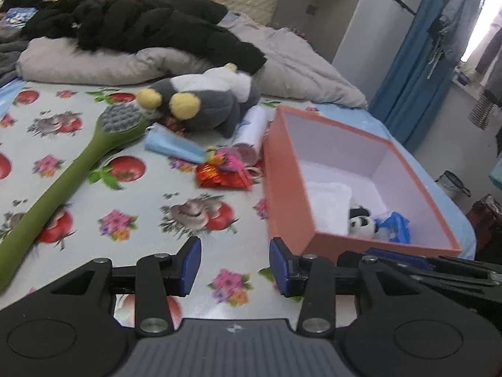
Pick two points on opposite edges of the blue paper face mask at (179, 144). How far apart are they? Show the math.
Physical size ≈ 12.0 cm
Edges: (146, 134), (205, 153)
Apparent size = √((205 - 146)² + (153 - 134)²) = 62 px
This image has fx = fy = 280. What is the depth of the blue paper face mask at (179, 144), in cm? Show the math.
Depth = focal length × physical size / apparent size = 280 × 12.0 / 62 = 54.2 cm
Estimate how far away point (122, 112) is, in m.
0.49
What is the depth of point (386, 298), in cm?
6.4
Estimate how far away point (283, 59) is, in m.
1.01
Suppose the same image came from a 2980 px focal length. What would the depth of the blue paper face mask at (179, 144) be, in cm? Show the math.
Depth = focal length × physical size / apparent size = 2980 × 12.0 / 62 = 576.8 cm
